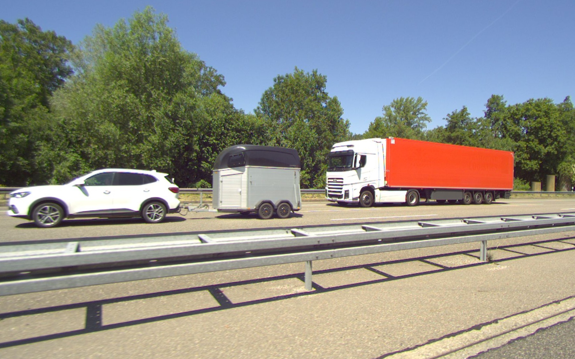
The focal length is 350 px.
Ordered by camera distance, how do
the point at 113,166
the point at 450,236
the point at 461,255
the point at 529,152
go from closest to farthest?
1. the point at 450,236
2. the point at 461,255
3. the point at 113,166
4. the point at 529,152

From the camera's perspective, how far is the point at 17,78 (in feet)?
81.9

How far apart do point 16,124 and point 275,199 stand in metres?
16.5

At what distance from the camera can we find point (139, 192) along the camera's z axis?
1083 cm

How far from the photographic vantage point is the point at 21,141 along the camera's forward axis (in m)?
19.5

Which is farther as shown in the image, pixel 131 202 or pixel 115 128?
pixel 115 128

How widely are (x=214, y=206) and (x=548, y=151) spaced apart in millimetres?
54006

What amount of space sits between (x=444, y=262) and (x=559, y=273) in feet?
5.97

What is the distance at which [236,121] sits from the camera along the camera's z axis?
2572 centimetres

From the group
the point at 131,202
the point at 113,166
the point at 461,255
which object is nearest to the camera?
the point at 461,255

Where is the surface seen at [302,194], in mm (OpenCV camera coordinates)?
(620, 571, 13657)

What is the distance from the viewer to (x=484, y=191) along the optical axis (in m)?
25.5

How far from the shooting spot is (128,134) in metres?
21.9

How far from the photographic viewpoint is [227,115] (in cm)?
2589

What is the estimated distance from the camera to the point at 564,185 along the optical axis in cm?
4884

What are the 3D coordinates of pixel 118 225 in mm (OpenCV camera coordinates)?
(-4845, 1258, 10095)

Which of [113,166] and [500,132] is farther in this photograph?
[500,132]

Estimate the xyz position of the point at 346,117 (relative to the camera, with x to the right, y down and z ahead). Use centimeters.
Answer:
(955, -976, 5579)

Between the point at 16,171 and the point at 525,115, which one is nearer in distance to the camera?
the point at 16,171

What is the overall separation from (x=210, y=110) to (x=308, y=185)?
14.1 metres

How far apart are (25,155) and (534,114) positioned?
5843 cm

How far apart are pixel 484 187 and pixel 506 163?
3.35 meters

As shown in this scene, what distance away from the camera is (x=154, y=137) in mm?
22126
